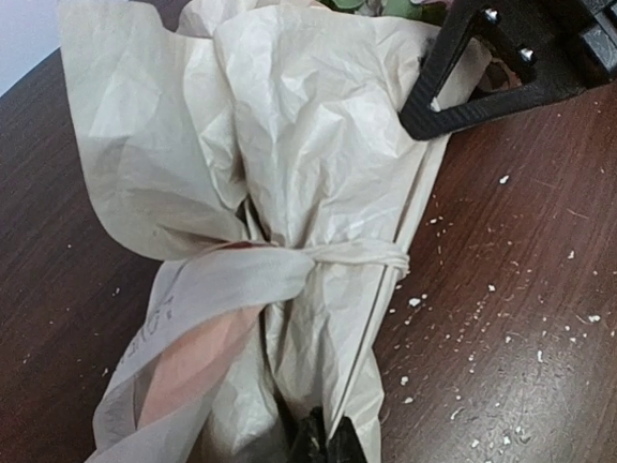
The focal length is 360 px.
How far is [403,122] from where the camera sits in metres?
0.15

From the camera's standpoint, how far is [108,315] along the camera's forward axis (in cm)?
18.2

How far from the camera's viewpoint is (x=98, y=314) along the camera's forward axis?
0.600 ft

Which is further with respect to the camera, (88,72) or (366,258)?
(366,258)

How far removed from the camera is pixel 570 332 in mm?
155

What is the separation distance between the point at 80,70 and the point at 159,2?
413 mm

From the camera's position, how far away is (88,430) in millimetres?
151

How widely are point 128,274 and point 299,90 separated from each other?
14.6 cm

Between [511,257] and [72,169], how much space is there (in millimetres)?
313

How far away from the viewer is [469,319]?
0.17 metres

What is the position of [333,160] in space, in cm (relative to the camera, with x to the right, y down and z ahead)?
(0.9, -2.5, 12.6)

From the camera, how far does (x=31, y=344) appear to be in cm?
17.6

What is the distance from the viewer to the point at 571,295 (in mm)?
165

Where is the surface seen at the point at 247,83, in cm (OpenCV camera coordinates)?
(-2.0, -4.9, 11.0)

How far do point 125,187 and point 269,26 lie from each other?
0.07 metres

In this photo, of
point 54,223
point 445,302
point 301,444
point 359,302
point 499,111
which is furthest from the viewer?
point 54,223

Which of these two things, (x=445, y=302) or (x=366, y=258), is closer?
(x=366, y=258)

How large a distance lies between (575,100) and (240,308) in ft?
1.05

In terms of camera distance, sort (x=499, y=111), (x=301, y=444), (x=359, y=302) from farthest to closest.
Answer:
(x=499, y=111)
(x=359, y=302)
(x=301, y=444)

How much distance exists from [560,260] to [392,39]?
15.6 cm

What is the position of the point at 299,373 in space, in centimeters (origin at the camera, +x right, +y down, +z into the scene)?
(-0.3, 4.0, 9.7)

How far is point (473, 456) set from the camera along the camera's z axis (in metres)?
0.13

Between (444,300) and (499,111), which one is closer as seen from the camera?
(499,111)
